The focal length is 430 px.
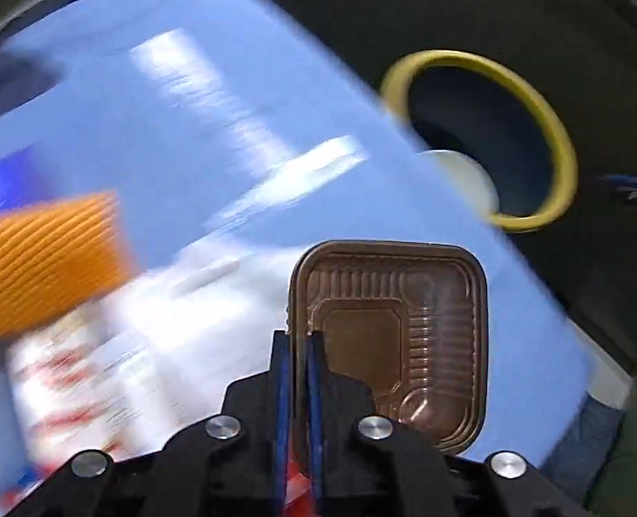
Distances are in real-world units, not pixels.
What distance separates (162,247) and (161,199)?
1.41 inches

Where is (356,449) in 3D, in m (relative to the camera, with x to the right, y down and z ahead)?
(0.008, 0.038, 0.078)

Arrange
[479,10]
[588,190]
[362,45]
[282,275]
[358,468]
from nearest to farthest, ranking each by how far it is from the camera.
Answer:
[358,468]
[282,275]
[479,10]
[588,190]
[362,45]

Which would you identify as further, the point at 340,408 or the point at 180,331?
the point at 180,331

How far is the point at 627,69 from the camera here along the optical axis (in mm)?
511

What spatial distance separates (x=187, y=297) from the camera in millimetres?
208

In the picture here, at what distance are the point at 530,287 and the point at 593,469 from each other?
1046mm

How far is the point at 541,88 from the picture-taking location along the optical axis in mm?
666

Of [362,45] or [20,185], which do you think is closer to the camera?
[20,185]

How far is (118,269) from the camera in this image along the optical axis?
208mm

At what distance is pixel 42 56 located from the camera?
288 millimetres

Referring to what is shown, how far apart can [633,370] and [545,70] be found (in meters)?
1.018

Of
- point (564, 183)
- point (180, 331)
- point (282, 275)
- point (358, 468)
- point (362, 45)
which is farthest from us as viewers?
point (362, 45)

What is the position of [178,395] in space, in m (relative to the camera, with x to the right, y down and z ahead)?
(-0.070, 0.070, 0.199)

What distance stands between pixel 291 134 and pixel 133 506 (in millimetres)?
287

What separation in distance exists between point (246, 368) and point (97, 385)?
3.28 inches

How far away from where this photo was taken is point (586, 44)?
535mm

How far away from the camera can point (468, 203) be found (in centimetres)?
32.0

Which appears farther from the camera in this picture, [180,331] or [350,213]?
[350,213]

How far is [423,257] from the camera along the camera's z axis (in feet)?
0.447

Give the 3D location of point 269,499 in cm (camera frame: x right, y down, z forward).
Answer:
(-0.8, 4.3, 6.6)

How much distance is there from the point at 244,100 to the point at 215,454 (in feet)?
0.971

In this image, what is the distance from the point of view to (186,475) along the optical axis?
65mm
